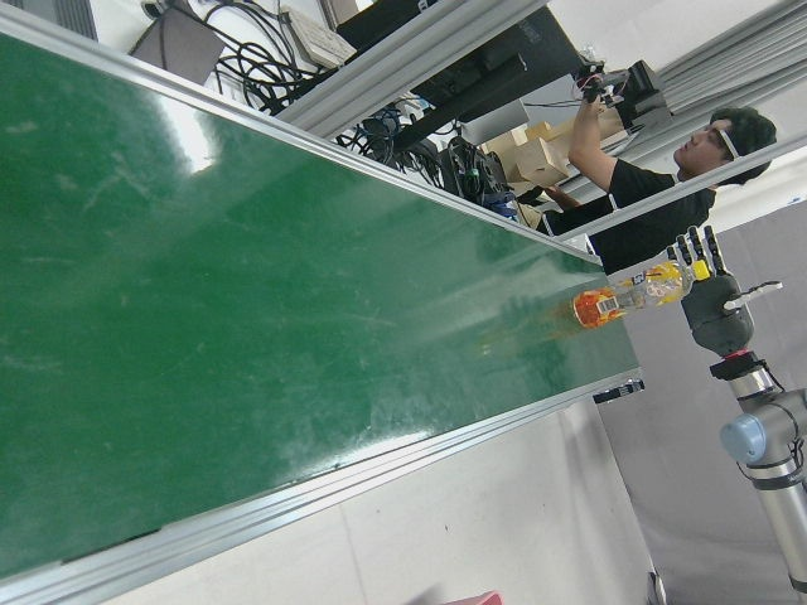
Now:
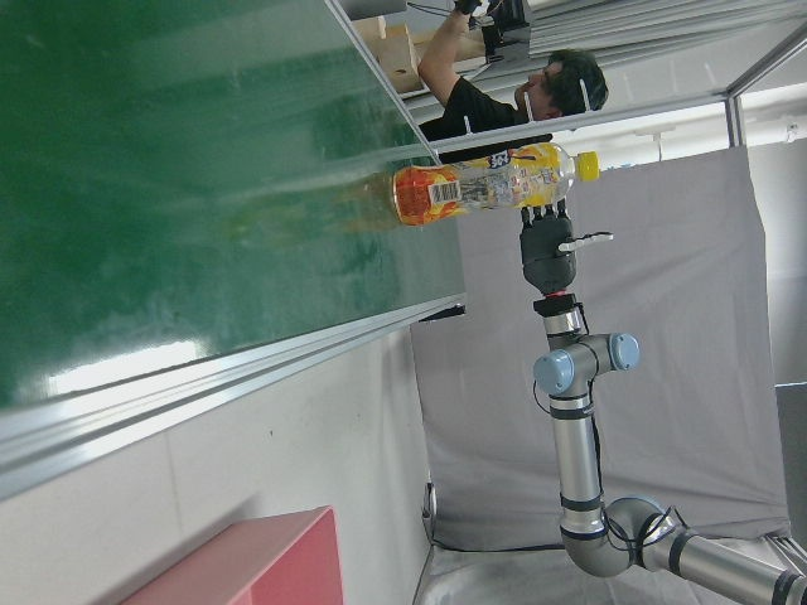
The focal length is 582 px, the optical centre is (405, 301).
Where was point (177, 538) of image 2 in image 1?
out of view
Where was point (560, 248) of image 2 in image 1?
[726, 307]
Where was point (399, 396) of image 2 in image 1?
[593, 481]
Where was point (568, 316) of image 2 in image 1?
[755, 376]
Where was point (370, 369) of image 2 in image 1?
[551, 458]
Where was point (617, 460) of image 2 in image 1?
out of view
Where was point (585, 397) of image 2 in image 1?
[788, 462]
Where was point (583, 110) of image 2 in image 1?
[733, 157]
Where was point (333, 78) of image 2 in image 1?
[418, 242]
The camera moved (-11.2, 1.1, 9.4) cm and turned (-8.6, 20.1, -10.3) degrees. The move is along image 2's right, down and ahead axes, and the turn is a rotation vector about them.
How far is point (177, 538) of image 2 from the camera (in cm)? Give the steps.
Same point in image 1: out of view, so can't triangulate
Depth by eye ≈ 50.9 cm
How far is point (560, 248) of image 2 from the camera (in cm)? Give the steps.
Same point in image 1: (726, 307)
Lens distortion: small
Without the rotation = (726, 307) rotated by (8.6, -20.1, 10.3) degrees = (498, 257)
Shift in x = 498 − 560 = -62 px
Pixels from centre = 498 − 405 = 93 px
Depth = (focal length × move right − pixels from centre × move ahead) / shift = (582 × (-11.2) − 93 × 9.4) / (-62) = (-6518.4 − 874.2) / (-62) = -7392.6 / (-62) = 119.2 cm
